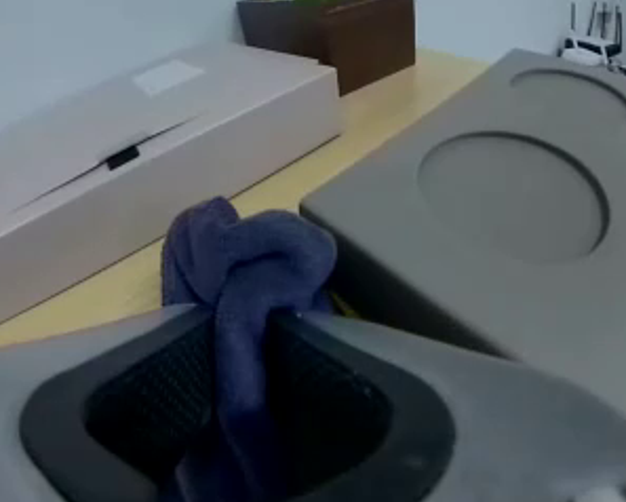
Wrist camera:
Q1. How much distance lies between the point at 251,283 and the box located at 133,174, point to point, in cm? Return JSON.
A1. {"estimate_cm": 11.2}

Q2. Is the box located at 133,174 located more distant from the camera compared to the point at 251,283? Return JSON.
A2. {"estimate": true}

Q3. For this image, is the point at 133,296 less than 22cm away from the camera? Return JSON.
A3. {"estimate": true}

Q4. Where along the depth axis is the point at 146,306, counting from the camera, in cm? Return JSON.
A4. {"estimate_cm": 16.6}

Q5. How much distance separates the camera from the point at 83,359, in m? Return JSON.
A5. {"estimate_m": 0.066}

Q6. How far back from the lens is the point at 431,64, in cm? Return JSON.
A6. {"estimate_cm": 34.2}

